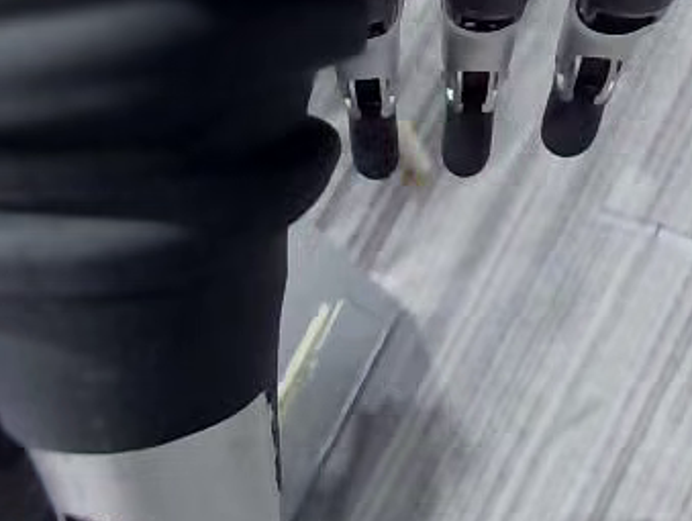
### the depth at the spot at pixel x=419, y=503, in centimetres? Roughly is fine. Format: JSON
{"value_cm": 56}

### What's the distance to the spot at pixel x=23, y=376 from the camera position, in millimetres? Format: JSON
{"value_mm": 55}

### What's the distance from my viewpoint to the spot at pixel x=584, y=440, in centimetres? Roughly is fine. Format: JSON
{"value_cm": 52}

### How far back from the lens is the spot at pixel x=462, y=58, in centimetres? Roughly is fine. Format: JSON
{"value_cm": 14}

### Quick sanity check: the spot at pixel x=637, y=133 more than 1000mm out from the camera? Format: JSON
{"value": false}

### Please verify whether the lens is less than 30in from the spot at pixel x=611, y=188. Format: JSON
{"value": true}

